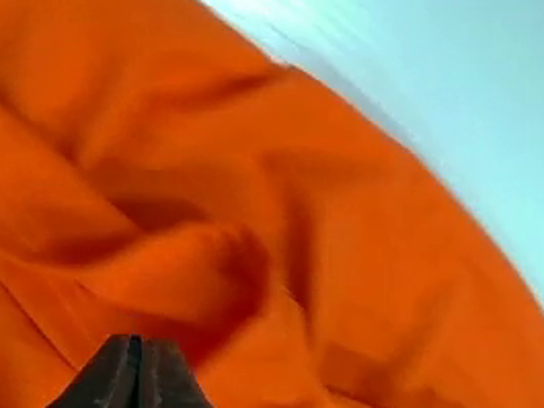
<question>Straight-line distance, the surface at x=380, y=398 to the surface at x=267, y=286 in inches?</question>
<answer>About 5.0 inches apart.</answer>
<question>how far the surface at x=126, y=189 from the surface at x=11, y=247
Answer in inches.</question>
<answer>About 1.8 inches.</answer>
<question>Quick one: depth of the surface at x=126, y=189 in inches?</question>
<answer>That's 10.1 inches.</answer>
<question>distance camera the surface at x=411, y=339
Answer in inches.</question>
<answer>About 14.5 inches from the camera.</answer>
<question>Estimate depth: the surface at x=11, y=247. Answer in inches.</question>
<answer>The surface at x=11, y=247 sits about 8.8 inches away.</answer>
<question>How far do you reckon the surface at x=508, y=255 is from the surface at x=448, y=201 in inches?</question>
<answer>It comes to 2.5 inches.</answer>
